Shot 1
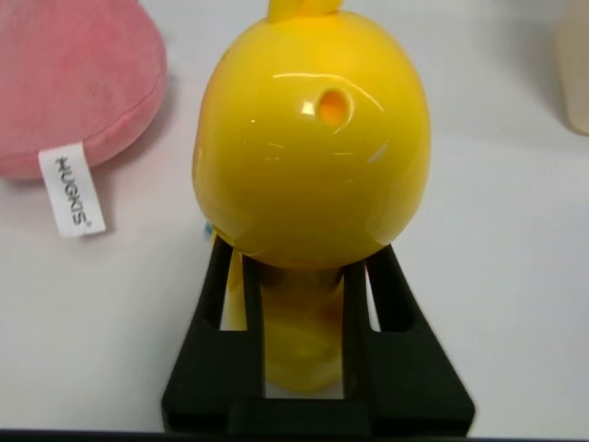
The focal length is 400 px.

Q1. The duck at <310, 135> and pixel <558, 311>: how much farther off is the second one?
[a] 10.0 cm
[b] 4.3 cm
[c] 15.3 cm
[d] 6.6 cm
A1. a

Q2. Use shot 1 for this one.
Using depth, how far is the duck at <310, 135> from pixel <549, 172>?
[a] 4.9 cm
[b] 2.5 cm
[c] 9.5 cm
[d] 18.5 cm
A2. d

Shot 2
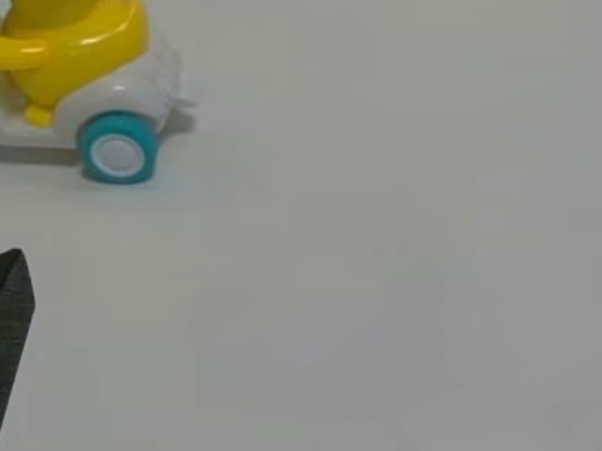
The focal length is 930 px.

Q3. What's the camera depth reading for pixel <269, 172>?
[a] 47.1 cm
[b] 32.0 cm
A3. b

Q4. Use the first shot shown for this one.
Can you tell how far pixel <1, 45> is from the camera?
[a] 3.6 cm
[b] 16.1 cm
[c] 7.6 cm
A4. b

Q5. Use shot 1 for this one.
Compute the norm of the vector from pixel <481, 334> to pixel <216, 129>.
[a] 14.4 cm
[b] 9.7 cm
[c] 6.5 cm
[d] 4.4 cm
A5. a

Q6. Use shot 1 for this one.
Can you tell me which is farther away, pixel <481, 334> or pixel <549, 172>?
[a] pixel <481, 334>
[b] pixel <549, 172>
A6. b

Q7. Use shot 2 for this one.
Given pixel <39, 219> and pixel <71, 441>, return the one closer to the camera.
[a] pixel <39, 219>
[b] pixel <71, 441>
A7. b

